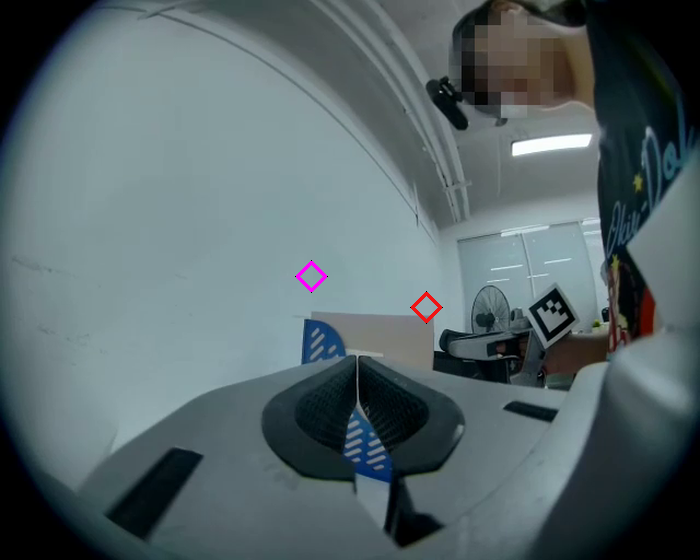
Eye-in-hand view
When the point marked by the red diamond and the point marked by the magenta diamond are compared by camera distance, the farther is the point marked by the red diamond.
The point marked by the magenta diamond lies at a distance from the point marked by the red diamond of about 1.384 meters.
